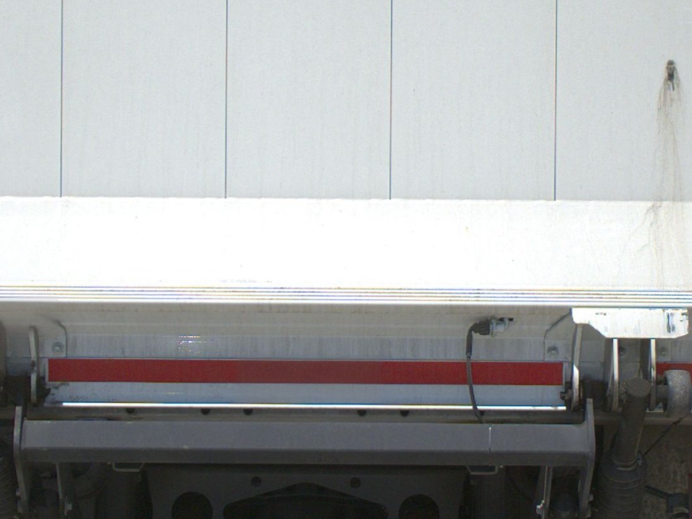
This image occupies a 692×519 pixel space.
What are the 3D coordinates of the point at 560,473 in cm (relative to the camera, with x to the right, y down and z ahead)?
(68, 67, 693)

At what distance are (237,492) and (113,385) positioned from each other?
0.61 m

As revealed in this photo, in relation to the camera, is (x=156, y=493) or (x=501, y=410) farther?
(x=156, y=493)

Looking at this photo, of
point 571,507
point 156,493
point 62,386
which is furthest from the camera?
point 571,507

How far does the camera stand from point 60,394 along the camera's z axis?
462 centimetres

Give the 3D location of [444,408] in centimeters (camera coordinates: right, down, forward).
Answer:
(21, 31, 464)

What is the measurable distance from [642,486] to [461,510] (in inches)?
43.9

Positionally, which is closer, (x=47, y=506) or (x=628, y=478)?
(x=628, y=478)

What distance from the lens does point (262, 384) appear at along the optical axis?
4.65 m

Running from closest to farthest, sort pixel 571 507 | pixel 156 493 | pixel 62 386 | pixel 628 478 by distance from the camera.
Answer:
1. pixel 62 386
2. pixel 156 493
3. pixel 628 478
4. pixel 571 507

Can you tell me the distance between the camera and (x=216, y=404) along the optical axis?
4.68 metres

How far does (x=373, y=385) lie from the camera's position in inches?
192

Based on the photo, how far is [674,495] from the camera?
232 inches

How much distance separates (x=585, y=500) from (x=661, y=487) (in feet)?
2.41

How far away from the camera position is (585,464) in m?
6.27

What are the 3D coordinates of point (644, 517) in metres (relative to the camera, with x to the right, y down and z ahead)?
(0.70, 0.60, 5.15)

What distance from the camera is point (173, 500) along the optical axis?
5.08 metres

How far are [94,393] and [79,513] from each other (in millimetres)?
2330

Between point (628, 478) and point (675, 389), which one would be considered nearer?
point (675, 389)

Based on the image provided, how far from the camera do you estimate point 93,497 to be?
691 centimetres

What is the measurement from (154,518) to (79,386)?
0.90 m

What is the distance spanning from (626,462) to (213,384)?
160 centimetres

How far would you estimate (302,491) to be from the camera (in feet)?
16.8
